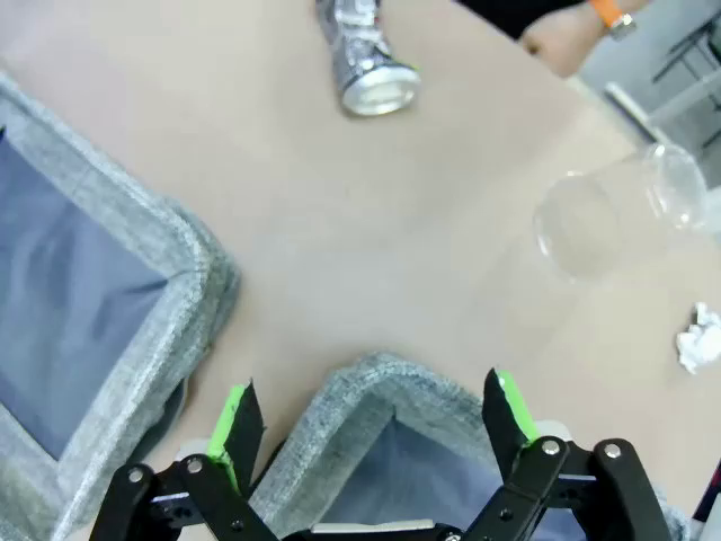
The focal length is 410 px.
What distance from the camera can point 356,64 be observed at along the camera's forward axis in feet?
0.77

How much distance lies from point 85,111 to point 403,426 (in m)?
0.32

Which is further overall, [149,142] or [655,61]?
[655,61]

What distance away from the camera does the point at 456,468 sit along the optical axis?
0.786 feet

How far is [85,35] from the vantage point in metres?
0.25

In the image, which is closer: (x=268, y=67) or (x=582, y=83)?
(x=268, y=67)

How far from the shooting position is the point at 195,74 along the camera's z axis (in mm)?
261

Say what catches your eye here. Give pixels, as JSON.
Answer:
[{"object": "cup", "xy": [614, 215]}]

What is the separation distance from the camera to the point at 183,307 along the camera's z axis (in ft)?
0.54

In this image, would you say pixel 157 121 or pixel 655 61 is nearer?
pixel 157 121

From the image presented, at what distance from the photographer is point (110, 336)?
22.5 cm

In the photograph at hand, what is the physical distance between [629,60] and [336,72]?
5.659 feet

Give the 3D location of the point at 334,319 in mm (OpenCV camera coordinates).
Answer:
(-15, 24, 252)

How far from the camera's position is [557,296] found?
276 mm

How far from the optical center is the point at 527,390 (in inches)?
10.40

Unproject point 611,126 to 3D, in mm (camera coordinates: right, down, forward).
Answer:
(229, -138, 307)

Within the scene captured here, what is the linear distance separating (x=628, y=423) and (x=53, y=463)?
1.427 ft

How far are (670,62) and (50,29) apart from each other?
2001 millimetres
